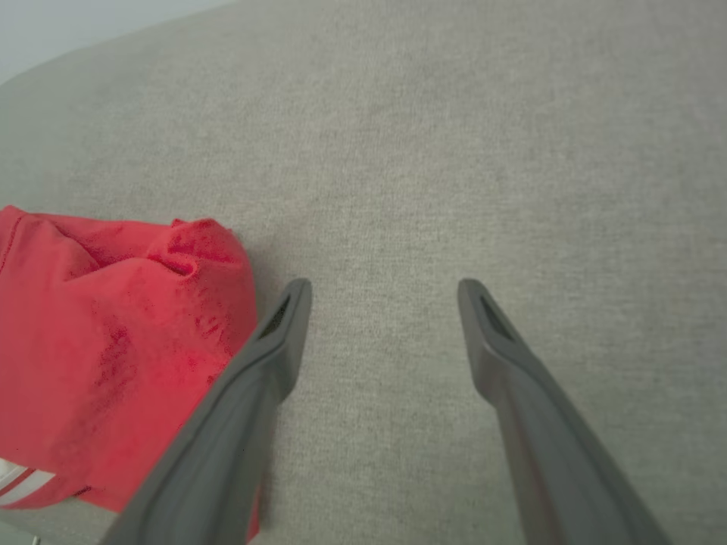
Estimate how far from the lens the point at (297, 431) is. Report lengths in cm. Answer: I'd estimate 17.5 cm.
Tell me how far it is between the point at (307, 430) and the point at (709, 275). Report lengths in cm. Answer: Just about 18.9 cm.
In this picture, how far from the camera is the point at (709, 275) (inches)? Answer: About 5.7 in.
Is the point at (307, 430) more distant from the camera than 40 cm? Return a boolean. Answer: False
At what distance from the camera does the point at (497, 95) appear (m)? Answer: Roughly 0.213 m.
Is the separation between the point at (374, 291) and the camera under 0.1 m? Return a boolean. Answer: False
